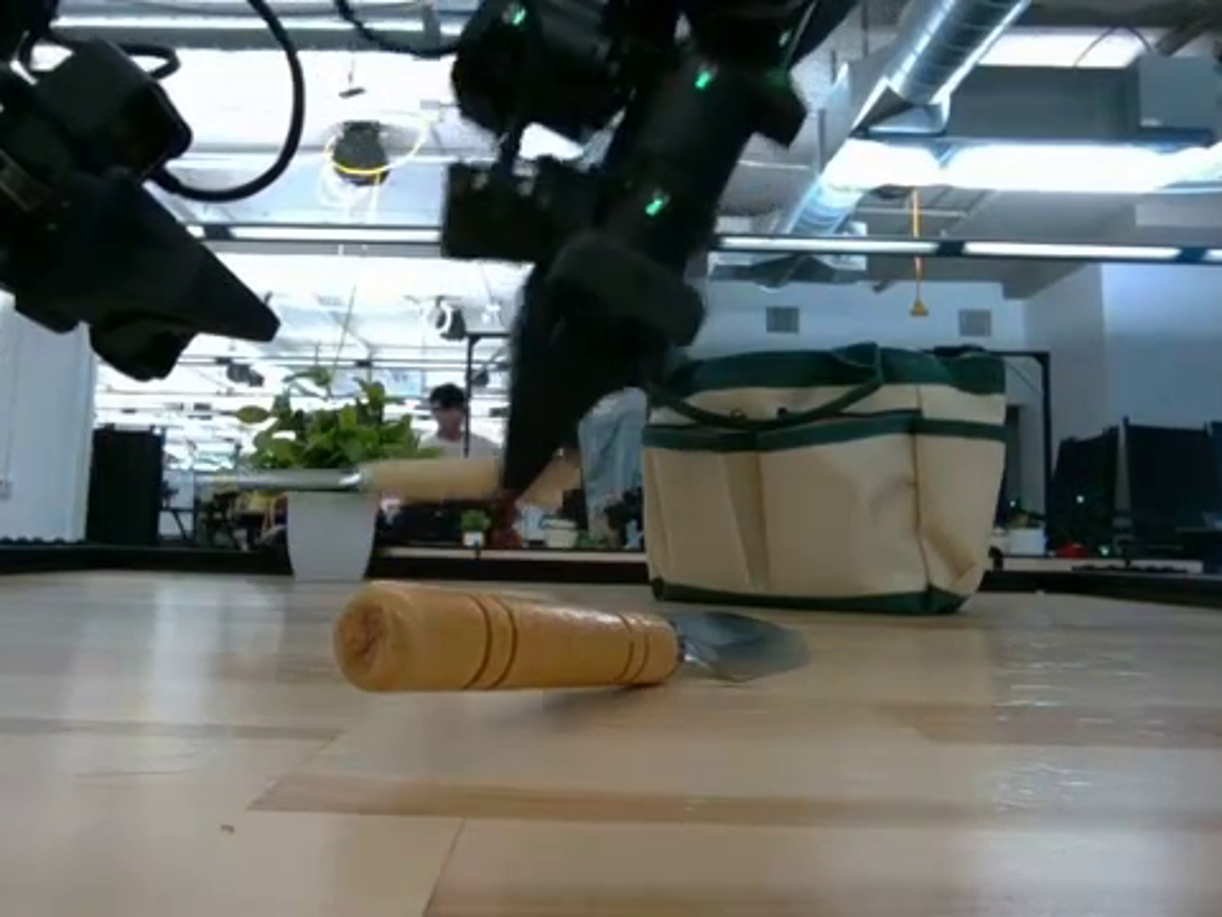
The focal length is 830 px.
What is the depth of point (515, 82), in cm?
36.7
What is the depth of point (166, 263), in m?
0.335
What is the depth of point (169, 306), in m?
0.331
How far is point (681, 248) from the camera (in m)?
0.362
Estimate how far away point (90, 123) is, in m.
0.339
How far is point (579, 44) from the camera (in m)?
0.355
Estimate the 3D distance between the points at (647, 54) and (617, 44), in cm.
1.5
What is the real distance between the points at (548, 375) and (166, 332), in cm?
16.1
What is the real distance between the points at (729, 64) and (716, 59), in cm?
0.6
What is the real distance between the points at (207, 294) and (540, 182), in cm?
14.3
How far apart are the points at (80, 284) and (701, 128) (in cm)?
25.7
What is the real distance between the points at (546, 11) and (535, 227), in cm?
9.6
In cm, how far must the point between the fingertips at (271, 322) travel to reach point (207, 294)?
2.6
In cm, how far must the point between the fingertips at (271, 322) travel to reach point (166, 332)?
4.4
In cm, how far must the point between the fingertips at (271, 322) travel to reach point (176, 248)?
4.5
